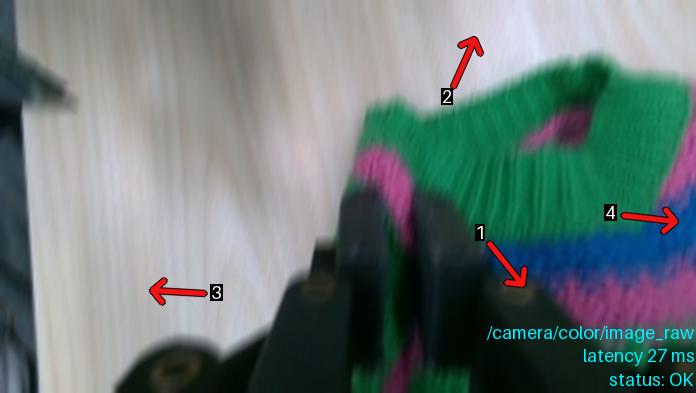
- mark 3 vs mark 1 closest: mark 1
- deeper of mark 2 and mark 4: mark 2
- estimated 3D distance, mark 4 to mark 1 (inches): 2.0
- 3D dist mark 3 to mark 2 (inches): 5.5
